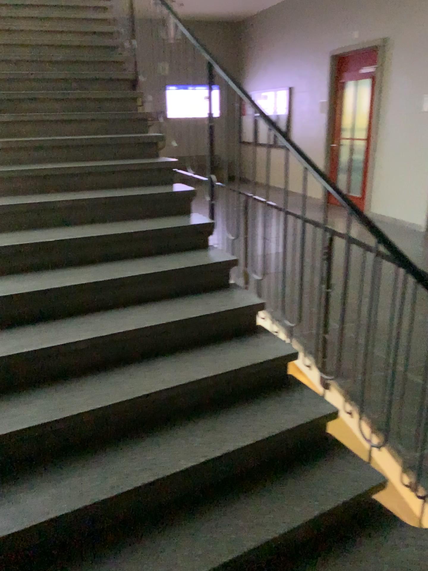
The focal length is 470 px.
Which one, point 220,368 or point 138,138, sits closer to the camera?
point 220,368

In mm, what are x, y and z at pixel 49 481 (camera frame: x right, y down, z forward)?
(-586, 724, 1682)

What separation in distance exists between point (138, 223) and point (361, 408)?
5.30ft

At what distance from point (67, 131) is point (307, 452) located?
8.99ft

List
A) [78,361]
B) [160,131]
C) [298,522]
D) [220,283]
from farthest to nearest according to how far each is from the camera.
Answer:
[160,131] > [220,283] > [78,361] > [298,522]

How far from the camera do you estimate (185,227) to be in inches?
112

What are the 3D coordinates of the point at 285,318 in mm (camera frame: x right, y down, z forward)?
(582, 320, 3787)

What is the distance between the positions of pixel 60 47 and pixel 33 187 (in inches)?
83.0

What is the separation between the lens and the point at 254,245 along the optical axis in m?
3.73

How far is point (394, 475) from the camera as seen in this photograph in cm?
214

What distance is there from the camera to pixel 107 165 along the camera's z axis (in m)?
3.22

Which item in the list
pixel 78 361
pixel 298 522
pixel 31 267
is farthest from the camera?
pixel 31 267

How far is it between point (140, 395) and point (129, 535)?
1.70 feet

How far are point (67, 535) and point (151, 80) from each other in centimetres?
305

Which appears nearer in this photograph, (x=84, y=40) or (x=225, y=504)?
(x=225, y=504)

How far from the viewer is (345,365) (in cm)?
271

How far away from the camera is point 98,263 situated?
8.60ft

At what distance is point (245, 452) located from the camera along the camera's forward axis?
6.27ft

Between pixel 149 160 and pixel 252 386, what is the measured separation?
1.85 meters

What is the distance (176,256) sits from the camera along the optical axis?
2.68m

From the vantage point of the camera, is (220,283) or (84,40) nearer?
(220,283)

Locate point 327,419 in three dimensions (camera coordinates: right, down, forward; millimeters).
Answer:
(509, 622, 2090)

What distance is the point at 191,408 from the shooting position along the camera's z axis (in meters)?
2.09
